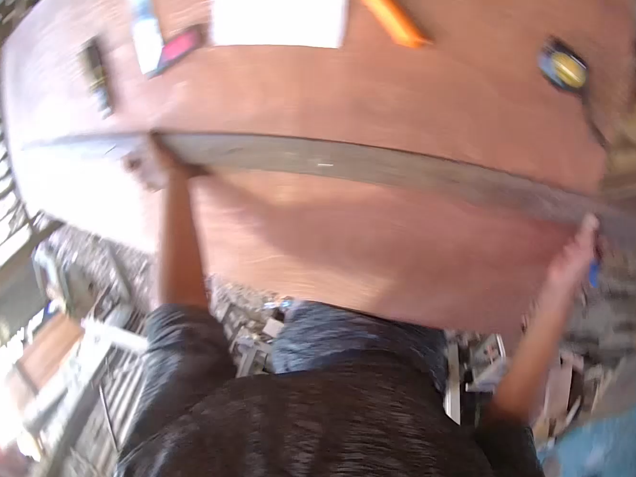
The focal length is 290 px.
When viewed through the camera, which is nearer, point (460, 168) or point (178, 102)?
point (460, 168)

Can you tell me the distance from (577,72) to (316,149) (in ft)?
1.230

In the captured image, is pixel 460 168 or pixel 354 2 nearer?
pixel 354 2

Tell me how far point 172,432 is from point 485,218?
17.89 inches

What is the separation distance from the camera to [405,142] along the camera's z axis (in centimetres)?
35.9

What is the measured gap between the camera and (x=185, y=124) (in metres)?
0.425

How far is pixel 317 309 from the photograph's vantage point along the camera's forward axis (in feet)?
1.911

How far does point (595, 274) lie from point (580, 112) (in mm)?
237

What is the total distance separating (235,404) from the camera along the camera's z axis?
0.217 metres

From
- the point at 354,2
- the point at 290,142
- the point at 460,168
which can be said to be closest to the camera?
the point at 354,2

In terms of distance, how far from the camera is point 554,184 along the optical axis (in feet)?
1.015

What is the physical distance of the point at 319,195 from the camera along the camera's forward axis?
0.450 metres

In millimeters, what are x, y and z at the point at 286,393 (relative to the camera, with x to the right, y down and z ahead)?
(-32, 144, 246)

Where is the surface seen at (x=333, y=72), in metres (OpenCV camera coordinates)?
(0.016, -0.217, 0.339)

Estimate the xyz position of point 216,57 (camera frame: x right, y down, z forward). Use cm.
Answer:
(-15.9, -26.9, 36.2)

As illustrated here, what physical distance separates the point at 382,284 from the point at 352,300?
0.073 meters

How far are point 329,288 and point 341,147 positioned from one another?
273mm

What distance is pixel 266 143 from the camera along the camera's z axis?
1.368ft

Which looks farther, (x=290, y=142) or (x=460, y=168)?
(x=290, y=142)

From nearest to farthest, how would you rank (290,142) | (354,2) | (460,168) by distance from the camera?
(354,2) < (460,168) < (290,142)

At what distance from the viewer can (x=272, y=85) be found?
14.54 inches

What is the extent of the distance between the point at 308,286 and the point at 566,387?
6.324 feet

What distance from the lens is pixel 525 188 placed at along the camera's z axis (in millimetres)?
330
